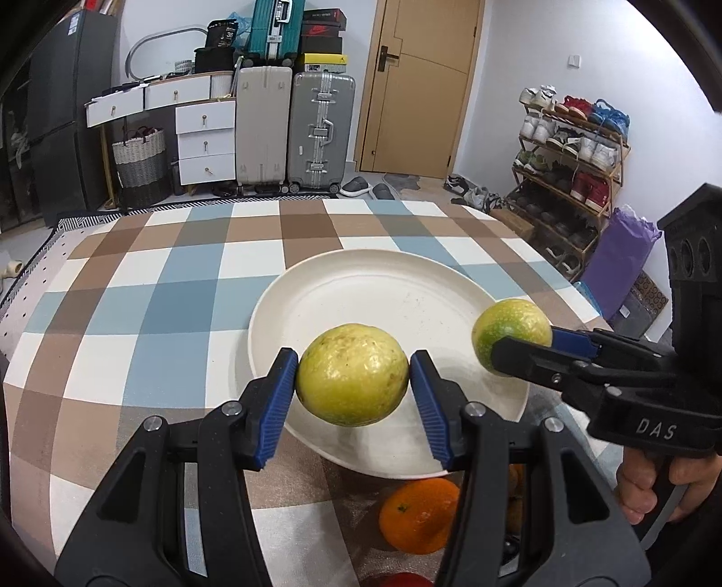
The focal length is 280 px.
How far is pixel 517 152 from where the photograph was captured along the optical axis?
69.36 inches

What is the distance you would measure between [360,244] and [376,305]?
0.119 metres

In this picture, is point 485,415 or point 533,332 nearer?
point 485,415

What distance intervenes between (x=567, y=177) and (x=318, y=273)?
180.6cm

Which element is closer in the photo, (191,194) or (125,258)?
(125,258)

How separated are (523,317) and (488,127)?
102.47 inches

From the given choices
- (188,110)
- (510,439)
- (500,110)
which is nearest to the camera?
(510,439)

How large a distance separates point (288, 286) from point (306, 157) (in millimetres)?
1629

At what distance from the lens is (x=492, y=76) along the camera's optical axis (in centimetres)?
174.7

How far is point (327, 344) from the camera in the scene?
0.115 metres

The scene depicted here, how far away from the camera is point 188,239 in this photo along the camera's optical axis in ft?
1.049

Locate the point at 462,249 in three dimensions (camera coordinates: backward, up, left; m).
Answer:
(-0.392, 0.051, -0.163)

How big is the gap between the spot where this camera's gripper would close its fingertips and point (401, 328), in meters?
0.123

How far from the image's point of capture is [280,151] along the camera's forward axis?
1574mm

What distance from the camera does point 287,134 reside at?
1.524 metres

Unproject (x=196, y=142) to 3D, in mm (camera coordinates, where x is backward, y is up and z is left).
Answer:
(-1367, 885, 982)

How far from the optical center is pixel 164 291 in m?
0.241

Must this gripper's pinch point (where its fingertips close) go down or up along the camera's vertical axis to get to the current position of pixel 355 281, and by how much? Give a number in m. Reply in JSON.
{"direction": "up", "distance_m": 0.038}

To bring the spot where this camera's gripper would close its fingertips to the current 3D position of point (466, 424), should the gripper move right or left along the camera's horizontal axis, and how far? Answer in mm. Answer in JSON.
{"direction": "right", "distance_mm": 33}

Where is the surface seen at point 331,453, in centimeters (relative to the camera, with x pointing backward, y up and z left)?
(-13.6, -9.5, 1.2)

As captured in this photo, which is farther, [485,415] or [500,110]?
[500,110]

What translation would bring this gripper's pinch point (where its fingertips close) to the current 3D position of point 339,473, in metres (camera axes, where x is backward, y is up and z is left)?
(-0.014, -0.084, 0.009)

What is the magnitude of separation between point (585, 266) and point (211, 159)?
2.413 m

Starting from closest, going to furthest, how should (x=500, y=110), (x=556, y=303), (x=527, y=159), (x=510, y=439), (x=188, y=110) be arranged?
(x=510, y=439) → (x=556, y=303) → (x=188, y=110) → (x=527, y=159) → (x=500, y=110)

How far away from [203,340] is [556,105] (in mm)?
1977

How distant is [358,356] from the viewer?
110 millimetres

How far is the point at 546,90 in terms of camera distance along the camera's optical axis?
1131mm
